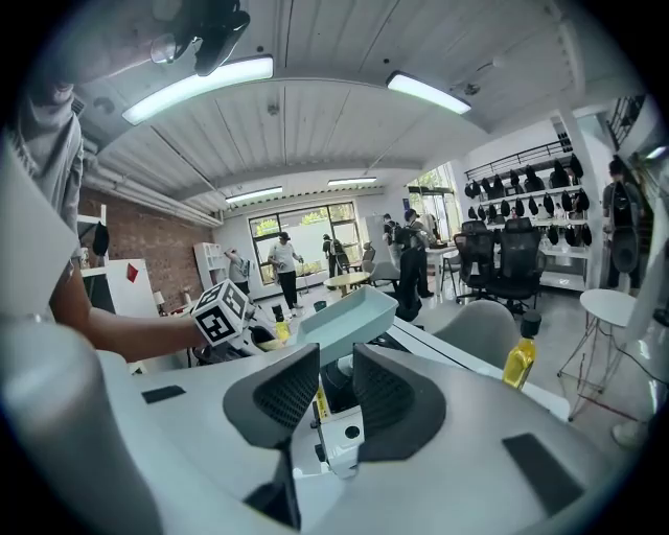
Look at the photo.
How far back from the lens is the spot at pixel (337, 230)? 4.594 meters
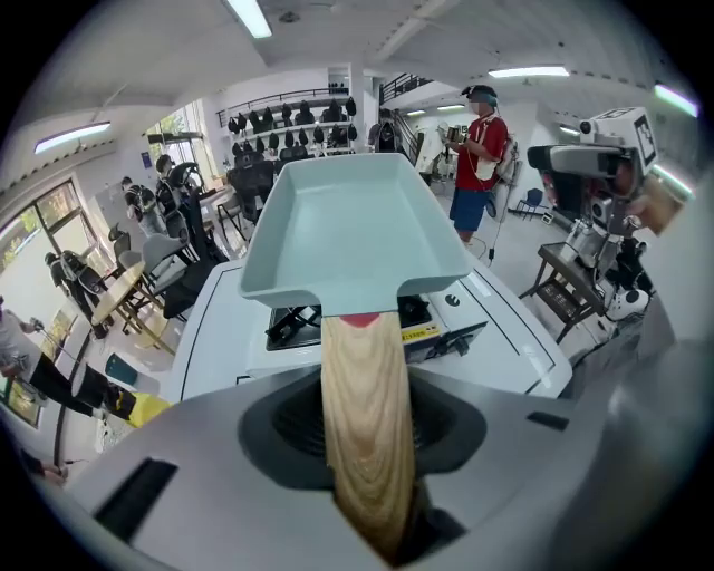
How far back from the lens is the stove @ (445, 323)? 0.209 meters
